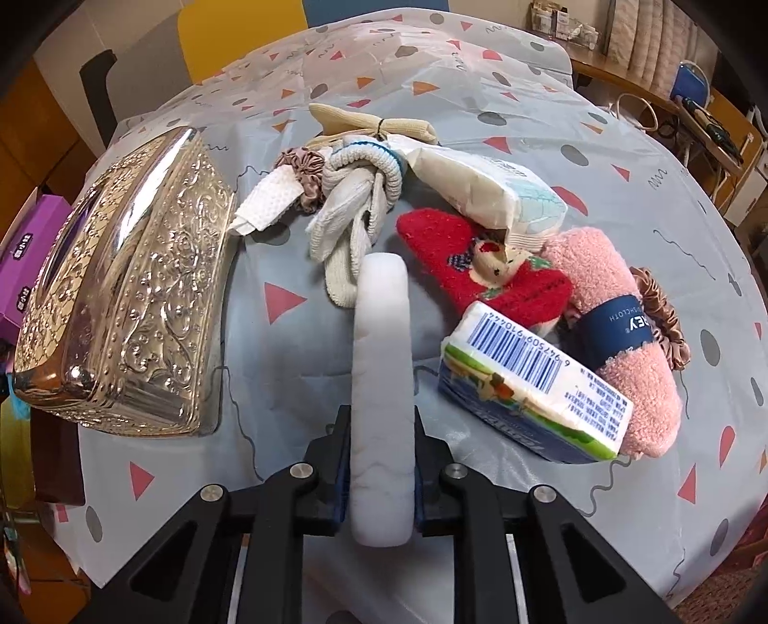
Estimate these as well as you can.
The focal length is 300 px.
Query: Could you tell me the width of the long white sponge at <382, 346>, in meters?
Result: around 0.020 m
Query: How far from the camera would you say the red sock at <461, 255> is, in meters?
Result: around 0.146 m
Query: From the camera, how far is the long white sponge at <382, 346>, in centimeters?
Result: around 10.0 cm
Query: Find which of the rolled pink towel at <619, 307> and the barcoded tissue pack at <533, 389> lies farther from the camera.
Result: the rolled pink towel
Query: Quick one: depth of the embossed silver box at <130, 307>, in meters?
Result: around 0.085 m
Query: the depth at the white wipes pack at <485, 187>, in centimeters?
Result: around 12.8 cm
